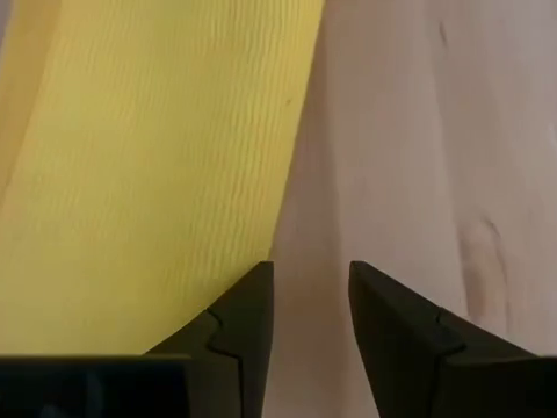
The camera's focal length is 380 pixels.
Operator: Not the pixel distance, the real one: how far is the spot at (402, 189) from the spot at (8, 233) in mm? Answer in a sentence.
Robot: The distance from the spot at (402, 189) to the spot at (8, 233) is 136 mm.
Operator: Kindly provide the distance between the spot at (554, 246) and the spot at (210, 81). Report lengths in mm. Answer in a sentence.
Robot: The spot at (554, 246) and the spot at (210, 81) sit about 132 mm from each other.
Operator: How far into the scene is the spot at (402, 189), counting from the camera in mm? Answer in a sentence.
Robot: The camera sees the spot at (402, 189) at a depth of 133 mm.
Operator: Tell me if the spot at (8, 233) is beyond 200 mm from the camera. Reply YES or NO.
Robot: NO
Operator: How much distance separates the camera from the spot at (446, 103) in mm? Answer in a sentence.
Robot: From the viewpoint of this photo, the spot at (446, 103) is 139 mm away.
